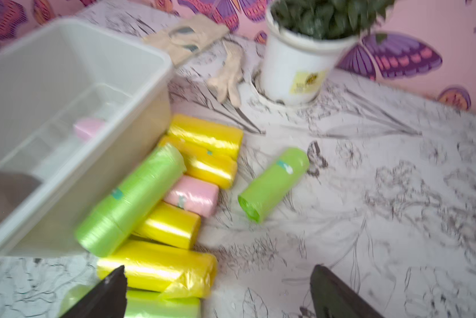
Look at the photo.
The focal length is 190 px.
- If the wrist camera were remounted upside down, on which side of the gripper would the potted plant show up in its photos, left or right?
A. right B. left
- B
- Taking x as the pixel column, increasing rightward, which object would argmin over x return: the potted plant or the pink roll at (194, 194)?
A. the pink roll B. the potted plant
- A
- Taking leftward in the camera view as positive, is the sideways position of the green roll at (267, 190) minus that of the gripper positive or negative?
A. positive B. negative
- B
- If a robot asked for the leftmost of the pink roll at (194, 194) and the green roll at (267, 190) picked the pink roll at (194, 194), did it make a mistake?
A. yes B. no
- B
